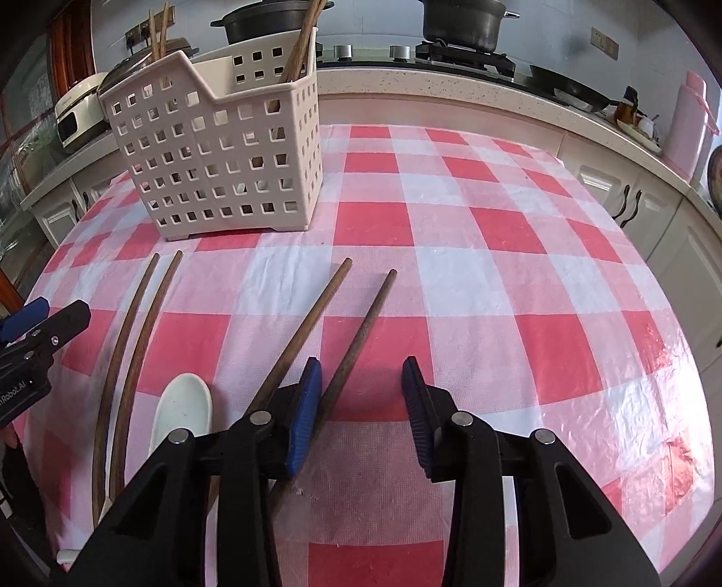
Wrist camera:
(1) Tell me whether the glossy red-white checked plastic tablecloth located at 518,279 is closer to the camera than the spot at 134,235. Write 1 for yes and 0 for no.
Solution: 1
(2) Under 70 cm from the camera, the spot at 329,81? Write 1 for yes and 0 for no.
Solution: 1
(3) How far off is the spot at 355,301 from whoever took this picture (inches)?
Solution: 6.3
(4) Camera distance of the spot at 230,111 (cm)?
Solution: 12.2
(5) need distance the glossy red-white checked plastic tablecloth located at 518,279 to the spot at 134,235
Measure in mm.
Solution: 356
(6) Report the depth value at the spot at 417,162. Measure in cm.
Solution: 28.2
